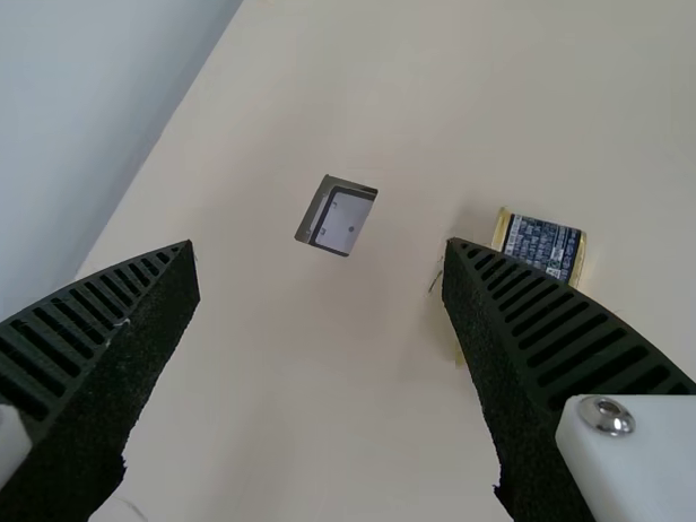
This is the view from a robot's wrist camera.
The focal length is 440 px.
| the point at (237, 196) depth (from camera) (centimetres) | 38.1 |
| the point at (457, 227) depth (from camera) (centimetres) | 31.9 |
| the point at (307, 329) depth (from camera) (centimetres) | 32.4 |
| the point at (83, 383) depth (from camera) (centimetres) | 8.0 |
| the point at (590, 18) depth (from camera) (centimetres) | 34.1 |
